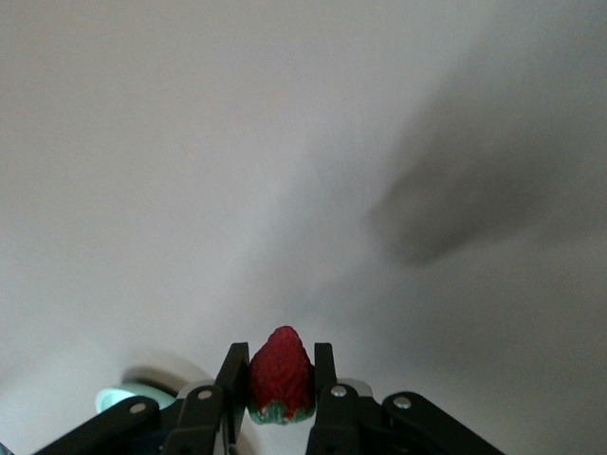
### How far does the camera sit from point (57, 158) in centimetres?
About 28.5 cm.

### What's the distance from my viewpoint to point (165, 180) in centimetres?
Approximately 24.7 cm.

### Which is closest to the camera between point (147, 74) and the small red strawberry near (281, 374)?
The small red strawberry near (281, 374) sits closer.

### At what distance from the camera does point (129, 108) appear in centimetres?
Close to 23.4 cm.

